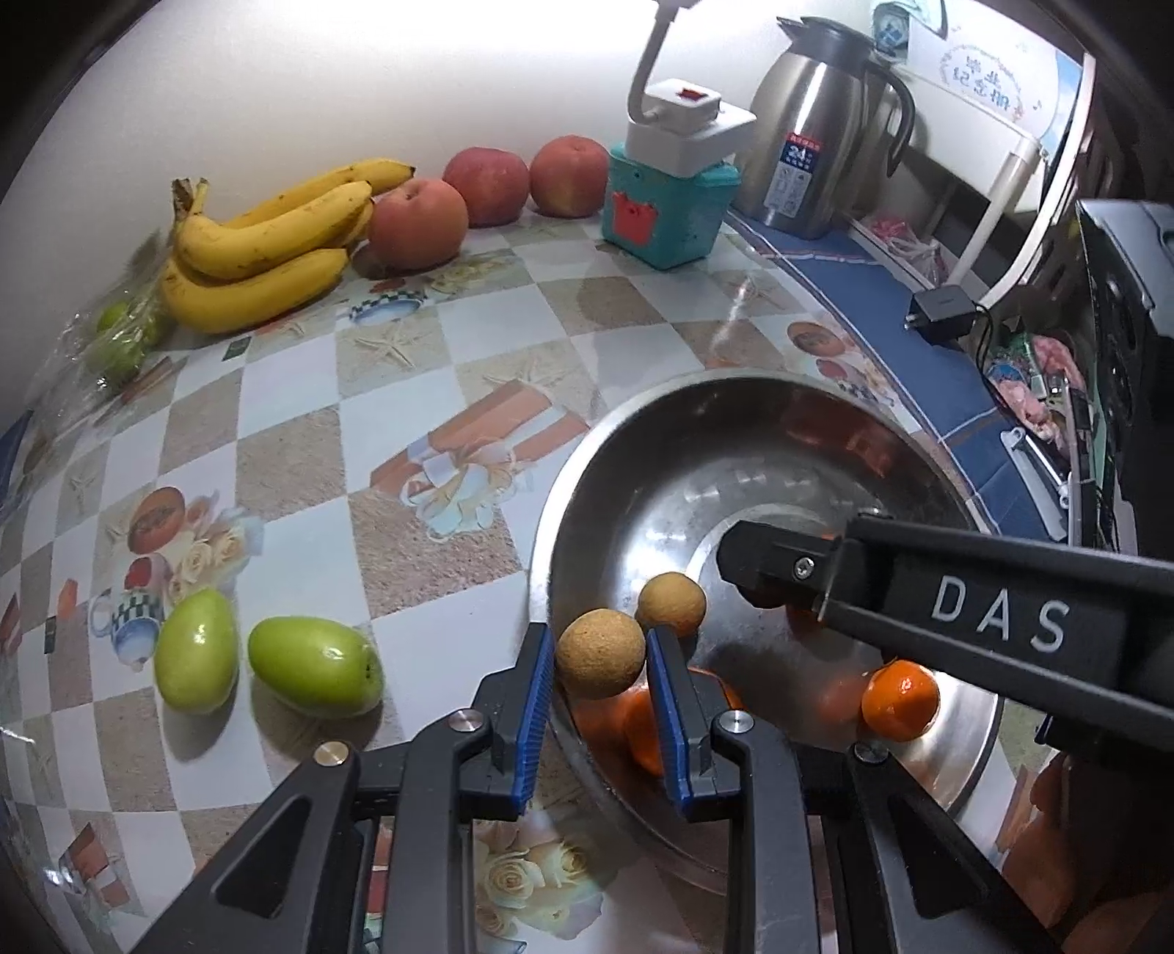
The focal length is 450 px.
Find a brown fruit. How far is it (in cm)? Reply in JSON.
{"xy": [600, 654], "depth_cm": 11.7}
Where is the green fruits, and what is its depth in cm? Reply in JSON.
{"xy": [316, 666], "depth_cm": 12.1}
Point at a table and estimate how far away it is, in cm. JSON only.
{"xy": [294, 456], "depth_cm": 19.1}
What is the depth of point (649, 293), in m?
0.279
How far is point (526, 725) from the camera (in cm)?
8.0
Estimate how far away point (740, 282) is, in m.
0.306
